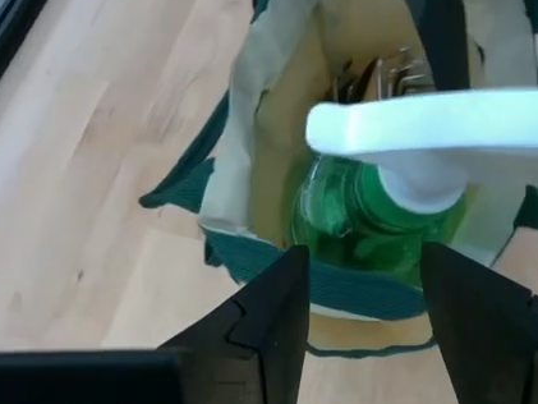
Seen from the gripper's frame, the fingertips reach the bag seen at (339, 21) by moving 0.2cm to the left, 6.3cm up and 15.7cm forward.
